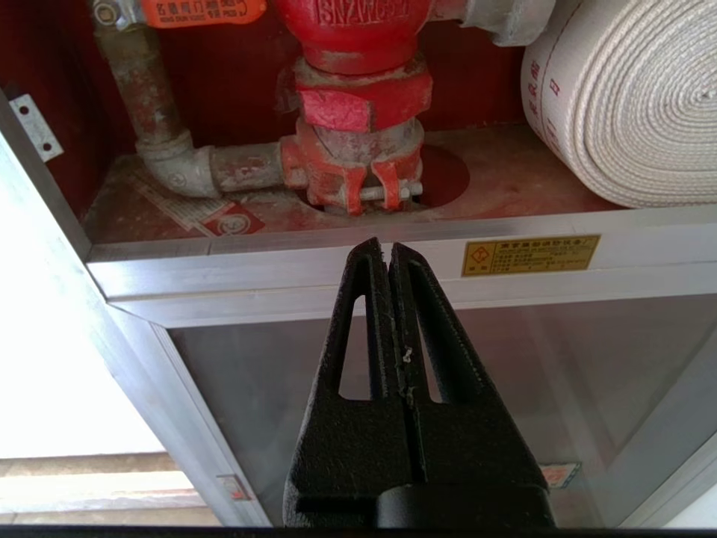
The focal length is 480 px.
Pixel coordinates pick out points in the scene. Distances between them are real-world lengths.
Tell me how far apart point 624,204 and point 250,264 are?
0.262m

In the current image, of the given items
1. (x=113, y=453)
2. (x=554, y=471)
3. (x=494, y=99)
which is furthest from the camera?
(x=113, y=453)

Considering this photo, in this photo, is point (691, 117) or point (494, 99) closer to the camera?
point (691, 117)

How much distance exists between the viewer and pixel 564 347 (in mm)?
420

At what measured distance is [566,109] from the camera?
0.308 meters

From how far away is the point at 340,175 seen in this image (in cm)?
34.0

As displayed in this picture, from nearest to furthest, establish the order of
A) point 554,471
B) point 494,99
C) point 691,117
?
point 691,117 < point 494,99 < point 554,471

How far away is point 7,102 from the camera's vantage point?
10.31 inches

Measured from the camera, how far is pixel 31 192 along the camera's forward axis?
0.283 meters

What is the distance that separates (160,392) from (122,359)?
5.8cm

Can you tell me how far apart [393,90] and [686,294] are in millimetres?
270

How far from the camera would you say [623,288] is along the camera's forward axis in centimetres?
36.7

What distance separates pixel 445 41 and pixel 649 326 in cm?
28.3

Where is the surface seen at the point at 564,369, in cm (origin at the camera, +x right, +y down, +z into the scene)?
(18.6, 9.1, 44.4)

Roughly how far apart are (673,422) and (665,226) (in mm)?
303

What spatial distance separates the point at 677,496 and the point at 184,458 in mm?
641

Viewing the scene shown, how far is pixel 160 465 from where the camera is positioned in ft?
3.347

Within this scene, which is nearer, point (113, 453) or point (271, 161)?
point (271, 161)

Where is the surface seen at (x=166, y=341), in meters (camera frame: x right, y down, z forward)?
(-0.157, 0.058, 0.390)

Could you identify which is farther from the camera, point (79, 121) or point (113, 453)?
point (113, 453)

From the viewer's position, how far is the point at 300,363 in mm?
425

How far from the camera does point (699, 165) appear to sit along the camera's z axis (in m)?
0.320

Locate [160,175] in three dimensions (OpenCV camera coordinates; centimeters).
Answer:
(-15.0, -7.1, 36.0)
